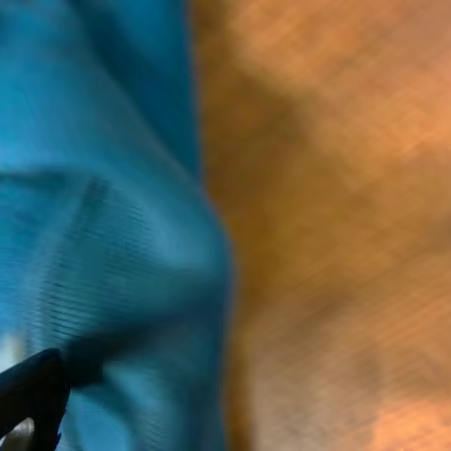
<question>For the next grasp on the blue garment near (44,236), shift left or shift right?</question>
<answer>left</answer>
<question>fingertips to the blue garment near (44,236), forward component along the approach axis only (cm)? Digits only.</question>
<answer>1.7</answer>
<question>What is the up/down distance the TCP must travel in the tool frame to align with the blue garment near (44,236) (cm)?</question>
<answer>up 2.7</answer>
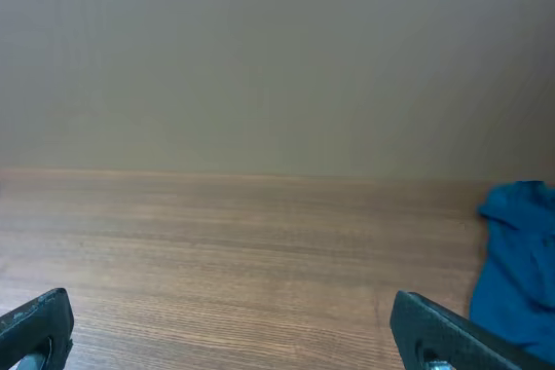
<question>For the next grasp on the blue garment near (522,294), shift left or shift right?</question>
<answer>right</answer>
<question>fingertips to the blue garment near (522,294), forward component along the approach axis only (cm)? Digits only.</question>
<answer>17.4</answer>
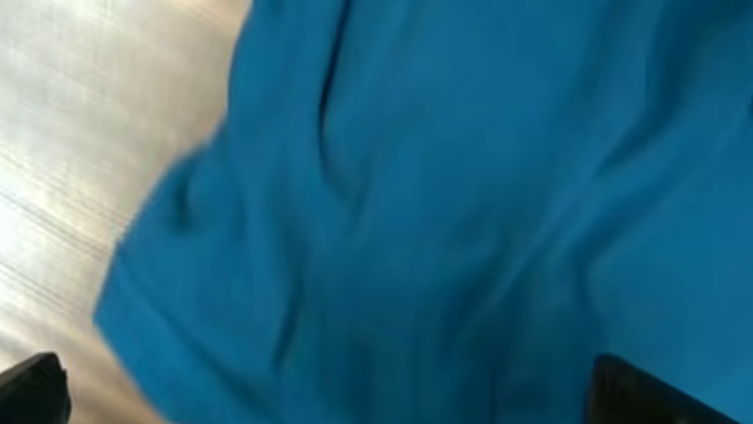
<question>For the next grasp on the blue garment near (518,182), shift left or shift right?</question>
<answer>right</answer>
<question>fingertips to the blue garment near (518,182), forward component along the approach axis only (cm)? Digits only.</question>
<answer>24.0</answer>
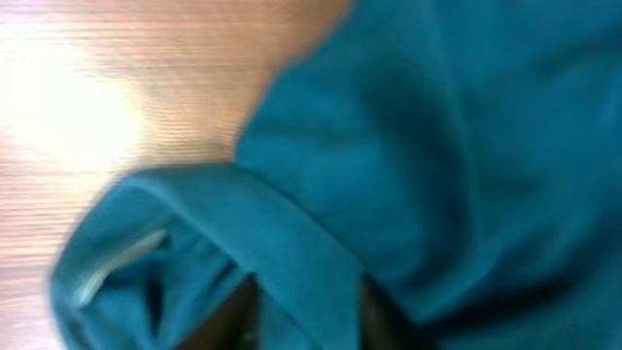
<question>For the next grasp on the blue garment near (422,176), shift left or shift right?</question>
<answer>right</answer>
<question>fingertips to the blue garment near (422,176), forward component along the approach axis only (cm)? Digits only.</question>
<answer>10.1</answer>
